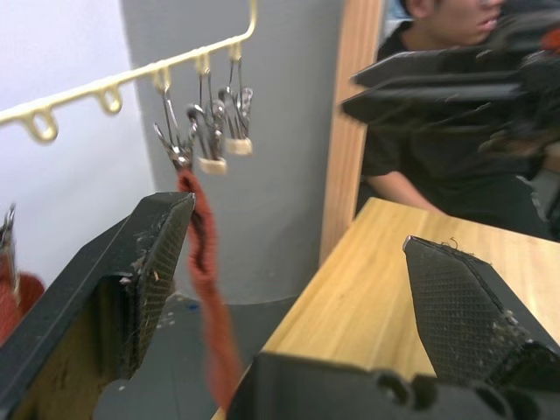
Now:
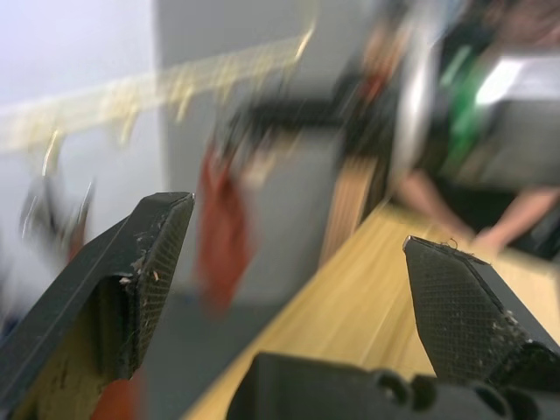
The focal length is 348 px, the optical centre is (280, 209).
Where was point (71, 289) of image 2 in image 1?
on the gripper
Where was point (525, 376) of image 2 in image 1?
on the gripper
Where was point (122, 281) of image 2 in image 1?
on the gripper
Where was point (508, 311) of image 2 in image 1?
on the gripper
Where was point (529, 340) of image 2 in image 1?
on the gripper
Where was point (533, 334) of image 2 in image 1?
on the gripper
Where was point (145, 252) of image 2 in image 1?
on the gripper
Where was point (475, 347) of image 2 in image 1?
on the gripper
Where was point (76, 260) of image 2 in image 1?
on the gripper
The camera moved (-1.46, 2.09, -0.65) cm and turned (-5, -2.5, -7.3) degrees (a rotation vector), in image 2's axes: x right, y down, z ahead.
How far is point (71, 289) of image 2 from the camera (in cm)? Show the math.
Match in image 1: it moves with the camera, so can't triangulate
Depth ≈ 6.2 cm
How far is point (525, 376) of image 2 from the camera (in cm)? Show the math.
Match in image 1: it moves with the camera, so can't triangulate
Depth ≈ 6.3 cm
